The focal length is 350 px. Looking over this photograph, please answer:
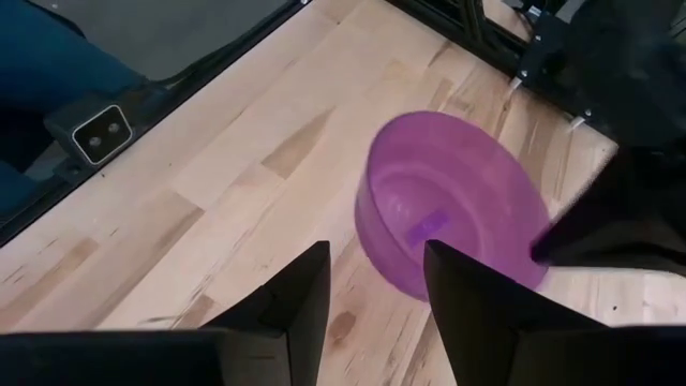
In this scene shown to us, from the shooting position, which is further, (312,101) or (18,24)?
(18,24)

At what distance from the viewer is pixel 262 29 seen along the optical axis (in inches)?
17.49

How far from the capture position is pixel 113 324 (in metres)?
0.257

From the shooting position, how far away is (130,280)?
0.273 m

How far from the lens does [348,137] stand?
0.397 metres

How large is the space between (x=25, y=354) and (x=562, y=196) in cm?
50.9

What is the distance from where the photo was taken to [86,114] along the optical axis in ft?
0.880

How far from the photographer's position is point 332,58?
0.452 m

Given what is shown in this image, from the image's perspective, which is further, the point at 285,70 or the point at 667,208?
the point at 285,70

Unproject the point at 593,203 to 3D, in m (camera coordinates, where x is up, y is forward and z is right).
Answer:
(-0.004, 0.170, 0.120)

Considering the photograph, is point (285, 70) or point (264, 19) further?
point (264, 19)

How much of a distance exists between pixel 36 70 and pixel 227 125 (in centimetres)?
45.8

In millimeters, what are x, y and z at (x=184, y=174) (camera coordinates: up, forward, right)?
(19, 325, -154)

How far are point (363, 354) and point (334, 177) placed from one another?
0.563 feet

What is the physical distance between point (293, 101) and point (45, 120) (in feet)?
0.731

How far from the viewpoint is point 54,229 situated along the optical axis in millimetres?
276

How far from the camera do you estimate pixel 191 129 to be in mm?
349

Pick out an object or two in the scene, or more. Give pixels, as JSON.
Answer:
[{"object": "bowl", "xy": [450, 209]}]
